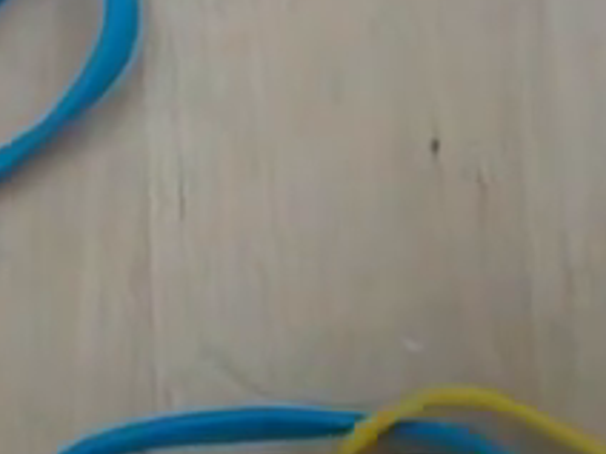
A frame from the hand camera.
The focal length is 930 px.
**Between the spot at pixel x=295, y=329 and the spot at pixel x=598, y=446, how far is it?
(a) 2.8 inches
(b) 1.5 inches**
(b)

**Estimate how far the spot at pixel x=433, y=181 lies from the spot at pixel x=553, y=335 in the physical scene.
(a) 0.9 inches
(b) 1.8 inches
(c) 0.4 inches**
(a)

**For this image, determine the depth of the spot at pixel x=553, y=335.
(a) 2.6 inches
(b) 4.3 inches
(c) 7.0 inches**
(b)

